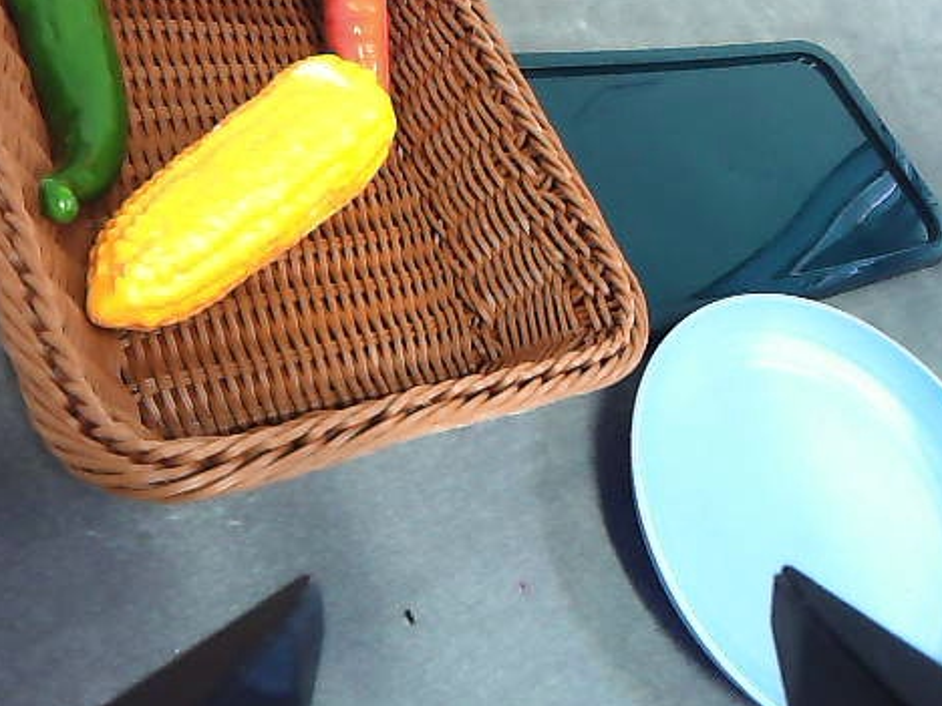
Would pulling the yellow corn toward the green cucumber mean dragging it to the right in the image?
no
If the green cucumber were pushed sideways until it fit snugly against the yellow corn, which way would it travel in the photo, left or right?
right
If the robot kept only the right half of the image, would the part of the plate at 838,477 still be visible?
yes
